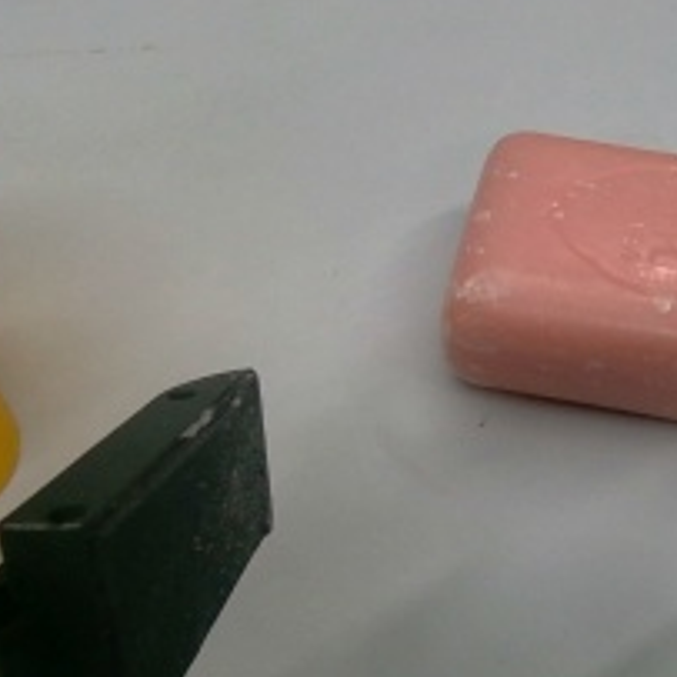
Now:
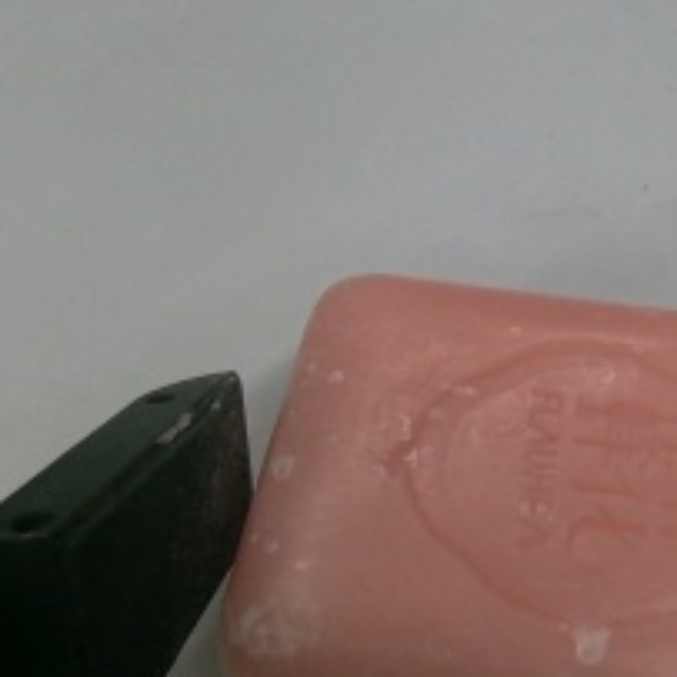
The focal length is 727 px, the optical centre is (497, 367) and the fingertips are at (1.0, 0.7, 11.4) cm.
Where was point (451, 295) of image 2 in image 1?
[573, 144]
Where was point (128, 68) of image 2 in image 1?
[333, 32]
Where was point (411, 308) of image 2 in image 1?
[549, 148]
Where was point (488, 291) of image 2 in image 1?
[596, 145]
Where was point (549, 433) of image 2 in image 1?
[638, 208]
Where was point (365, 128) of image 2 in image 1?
[498, 76]
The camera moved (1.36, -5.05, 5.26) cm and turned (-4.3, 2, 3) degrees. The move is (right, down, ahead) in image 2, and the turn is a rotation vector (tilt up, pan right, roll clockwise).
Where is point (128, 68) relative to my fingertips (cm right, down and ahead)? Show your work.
Match in image 1: (333, 32)
Lens distortion: small
With the camera's turn undone = (333, 32) rotated by (4.3, -2, -3) degrees = (280, -30)
Parallax in x = 280 − 128 = 152 px
Pixels from centre = 280 − 497 = -217 px
Depth = (focal length × move right − pixels from centre × move ahead) / parallax = (727 × 1.36 − (-217) × 5.26) / 152 = (988.72 − (-1141.42)) / 152 = 2130.14 / 152 = 14.0 cm
Right of the camera = (x − centre x) × depth / focal length = (128 − 497) × 14.0 / 727 = -7.1 cm
Down from the camera = (y − centre y) × depth / focal length = (68 − 367) × 14.0 / 727 = -5.8 cm
From the fingertips = (right, down, depth) − fingertips = (-7.1, -5.8, 14.0) − (1.0, 0.7, 11.4) = (-8.1, -6.5, 2.6) cm
Between the fingers? no
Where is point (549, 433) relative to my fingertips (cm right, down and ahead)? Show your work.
Match in image 1: (638, 208)
Lens distortion: small
With the camera's turn undone = (638, 208) rotated by (4.3, -2, -3) degrees = (604, 144)
Parallax in y = 144 − 433 = -289 px
Pixels from centre = 144 − 367 = -223 px
Depth = (focal length × move down − pixels from centre × move ahead) / parallax = (727 × (-5.05) − (-223) × 5.26) / (-289) = (-3671.35 − (-1172.98)) / (-289) = -2498.37 / (-289) = 8.6 cm
Right of the camera = (x − centre x) × depth / focal length = (549 − 497) × 8.6 / 727 = 0.6 cm
Down from the camera = (y − centre y) × depth / focal length = (433 − 367) × 8.6 / 727 = 0.8 cm
From the fingertips = (right, down, depth) − fingertips = (0.6, 0.8, 8.6) − (1.0, 0.7, 11.4) = (-0.4, 0.1, -2.8) cm
Between the fingers? maybe
